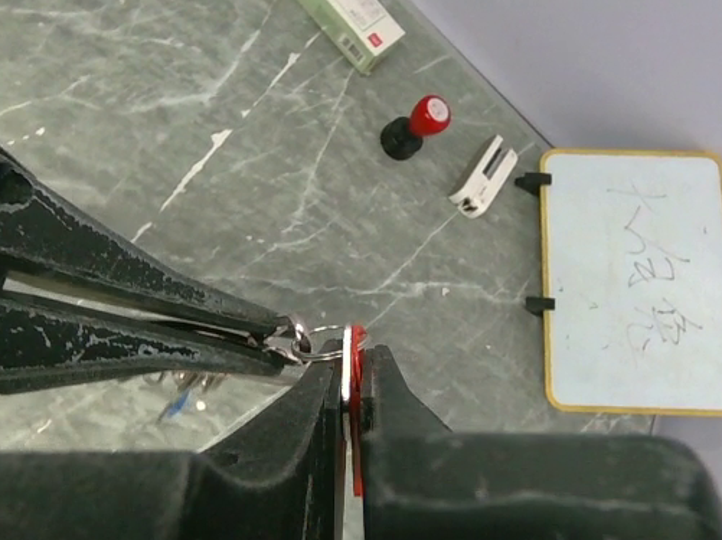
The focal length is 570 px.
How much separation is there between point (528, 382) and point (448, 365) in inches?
4.26

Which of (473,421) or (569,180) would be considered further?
(569,180)

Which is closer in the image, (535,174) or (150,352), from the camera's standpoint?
(150,352)

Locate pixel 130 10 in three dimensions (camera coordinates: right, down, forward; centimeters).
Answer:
(-19.5, -22.0, 48.9)

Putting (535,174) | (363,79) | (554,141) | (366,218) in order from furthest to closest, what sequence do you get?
(554,141)
(535,174)
(363,79)
(366,218)

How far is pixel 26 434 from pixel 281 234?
0.244 metres

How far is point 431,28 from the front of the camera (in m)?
0.662

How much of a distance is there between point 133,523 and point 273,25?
1.919ft

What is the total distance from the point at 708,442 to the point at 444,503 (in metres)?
0.802

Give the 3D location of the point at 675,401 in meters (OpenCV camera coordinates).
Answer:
(0.330, 0.138, 0.576)

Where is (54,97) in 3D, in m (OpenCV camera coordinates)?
(-0.235, -0.133, 0.444)

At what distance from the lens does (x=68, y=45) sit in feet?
1.502

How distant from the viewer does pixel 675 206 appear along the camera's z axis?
0.629 m

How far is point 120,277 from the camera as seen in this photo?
121 mm

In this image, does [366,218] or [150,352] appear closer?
[150,352]

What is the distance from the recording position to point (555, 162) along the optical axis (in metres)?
0.652

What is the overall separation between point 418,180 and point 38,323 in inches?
20.25

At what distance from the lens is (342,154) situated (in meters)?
0.559

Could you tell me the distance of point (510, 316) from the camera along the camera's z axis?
2.026ft

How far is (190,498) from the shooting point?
0.108ft

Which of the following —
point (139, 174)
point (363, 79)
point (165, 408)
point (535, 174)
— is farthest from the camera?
point (535, 174)

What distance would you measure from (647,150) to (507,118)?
0.166 metres

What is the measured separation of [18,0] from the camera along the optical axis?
448mm
